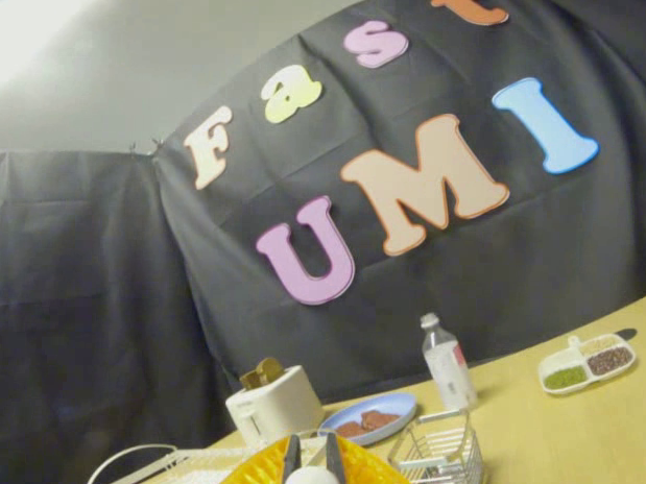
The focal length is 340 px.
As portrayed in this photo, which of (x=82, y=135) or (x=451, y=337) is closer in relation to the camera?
(x=451, y=337)

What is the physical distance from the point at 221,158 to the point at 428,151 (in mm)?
732

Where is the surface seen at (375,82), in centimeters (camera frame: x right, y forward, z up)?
(15.0, 89.4, 54.3)

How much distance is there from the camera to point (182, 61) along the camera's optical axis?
4.402ft

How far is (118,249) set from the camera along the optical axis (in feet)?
3.555

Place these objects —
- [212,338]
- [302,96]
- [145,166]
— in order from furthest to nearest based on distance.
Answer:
[145,166], [212,338], [302,96]

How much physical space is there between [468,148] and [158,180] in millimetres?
1249

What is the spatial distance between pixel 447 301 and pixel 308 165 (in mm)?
588

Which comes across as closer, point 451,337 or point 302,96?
point 451,337

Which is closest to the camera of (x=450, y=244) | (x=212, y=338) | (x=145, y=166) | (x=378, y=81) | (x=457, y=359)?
(x=457, y=359)

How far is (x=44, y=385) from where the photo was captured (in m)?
0.638

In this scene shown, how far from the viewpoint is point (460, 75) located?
2.523 ft

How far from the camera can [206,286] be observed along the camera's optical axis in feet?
3.944

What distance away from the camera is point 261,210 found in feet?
3.563

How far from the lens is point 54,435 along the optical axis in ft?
1.863

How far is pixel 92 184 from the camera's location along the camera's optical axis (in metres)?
1.137

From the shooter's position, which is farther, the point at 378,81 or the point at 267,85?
the point at 267,85

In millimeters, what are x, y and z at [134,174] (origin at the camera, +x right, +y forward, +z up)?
(-812, 1320, 376)

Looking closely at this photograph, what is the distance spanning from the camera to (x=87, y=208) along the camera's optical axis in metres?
1.069

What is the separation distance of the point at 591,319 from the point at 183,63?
1908 millimetres

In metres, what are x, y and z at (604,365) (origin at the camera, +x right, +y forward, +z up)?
(0.418, 0.341, -0.177)

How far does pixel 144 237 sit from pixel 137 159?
1.641 feet

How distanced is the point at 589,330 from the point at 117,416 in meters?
1.242
